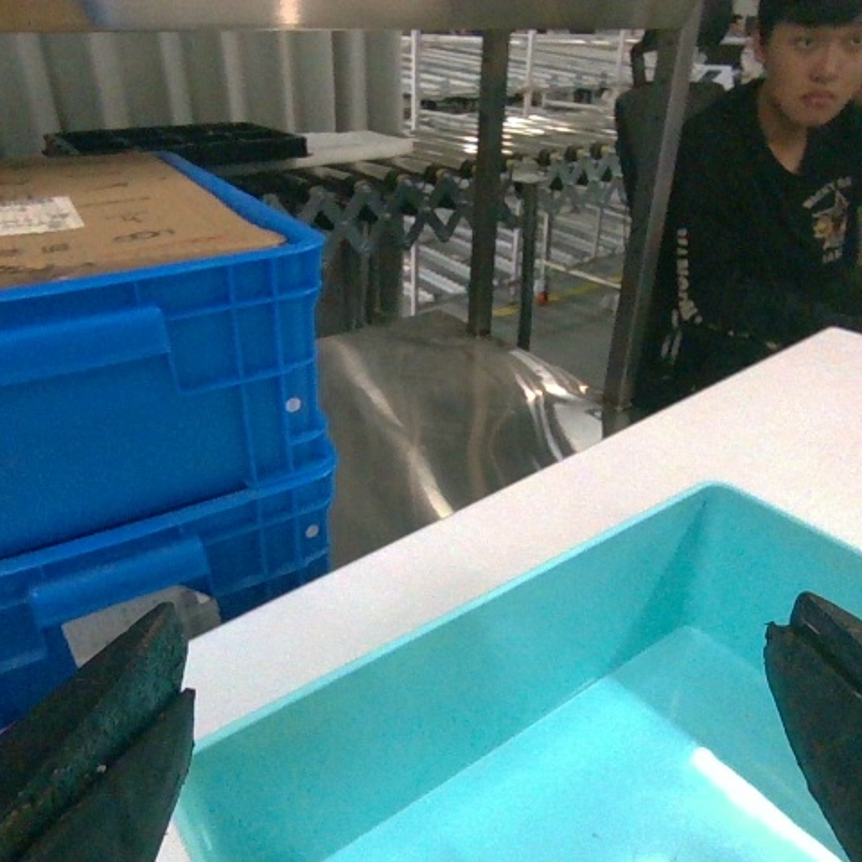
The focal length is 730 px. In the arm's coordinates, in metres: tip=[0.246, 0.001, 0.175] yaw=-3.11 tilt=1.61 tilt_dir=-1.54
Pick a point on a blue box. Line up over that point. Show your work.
Blue box: pixel (552, 595)
Spot straight below the gripper: below the image
Error right in the image ≈ 0.051 m
Error up in the image ≈ 0.188 m
Image right, in the arm's axes = (cos(yaw), sin(yaw)) = (cos(-3.11), sin(-3.11)) = (-1.000, -0.032)
Image up, in the arm's axes = (-sin(yaw), cos(yaw)) = (0.032, -1.000)
Move = error right × image right + error up × image up = 0.051 × (-1.000, -0.032) + 0.188 × (0.032, -1.000) = (-0.045, -0.190) m
New position = tip + move = (0.246, 0.001) + (-0.045, -0.190) = (0.201, -0.189) m
Distance to move = √((-0.045)² + (-0.190)²) = 0.195 m
Lined up already (within 0.02 m)? 0.195 ≥ 0.02, so no
